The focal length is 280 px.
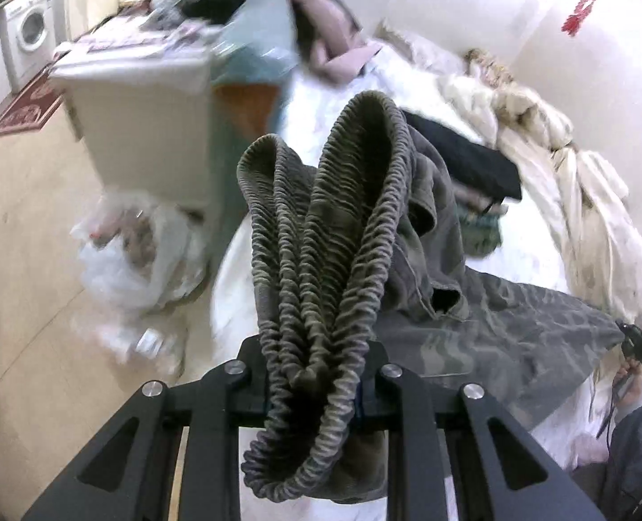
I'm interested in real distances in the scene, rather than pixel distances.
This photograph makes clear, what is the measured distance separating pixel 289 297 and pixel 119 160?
0.660 meters

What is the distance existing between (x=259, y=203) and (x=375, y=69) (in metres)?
0.955

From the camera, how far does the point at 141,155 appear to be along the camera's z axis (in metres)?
0.486

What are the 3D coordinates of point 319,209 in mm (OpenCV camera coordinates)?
(0, -19, 102)

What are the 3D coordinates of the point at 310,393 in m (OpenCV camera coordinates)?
(-0.003, 0.040, 0.075)

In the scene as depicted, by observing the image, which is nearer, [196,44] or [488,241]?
[196,44]

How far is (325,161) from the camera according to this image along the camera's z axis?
10.5 centimetres

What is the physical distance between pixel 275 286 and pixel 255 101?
20.6 centimetres

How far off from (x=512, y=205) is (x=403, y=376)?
0.790 m

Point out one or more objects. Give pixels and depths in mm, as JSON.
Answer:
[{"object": "white cabinet", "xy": [141, 107], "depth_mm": 367}, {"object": "camouflage pants", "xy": [502, 330], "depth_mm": 238}, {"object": "bunched elastic waistband", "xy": [333, 227], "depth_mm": 101}, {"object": "white floral bed sheet", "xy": [529, 254], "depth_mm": 567}]

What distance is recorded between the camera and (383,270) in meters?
0.082

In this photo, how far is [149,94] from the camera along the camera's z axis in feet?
1.132

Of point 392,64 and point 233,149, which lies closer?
point 233,149

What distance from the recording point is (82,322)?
18.76 inches

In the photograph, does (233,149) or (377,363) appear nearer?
(377,363)

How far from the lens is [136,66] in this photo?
289 millimetres

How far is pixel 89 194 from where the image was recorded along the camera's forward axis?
2.385 ft

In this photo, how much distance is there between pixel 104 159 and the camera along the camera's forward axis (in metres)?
0.483
